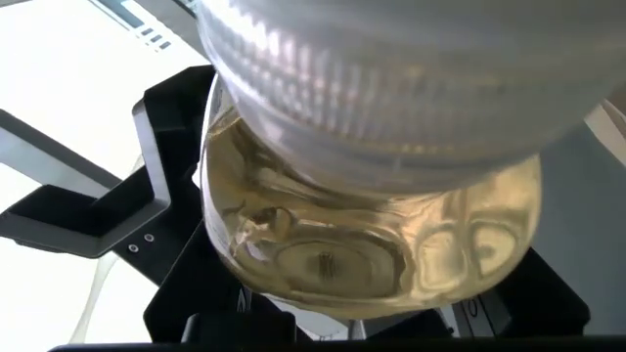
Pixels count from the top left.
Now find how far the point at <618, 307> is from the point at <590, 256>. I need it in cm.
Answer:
17.4 centimetres
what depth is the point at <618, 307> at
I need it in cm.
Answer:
92.9 centimetres
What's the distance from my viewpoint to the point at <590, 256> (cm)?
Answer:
105.4 centimetres
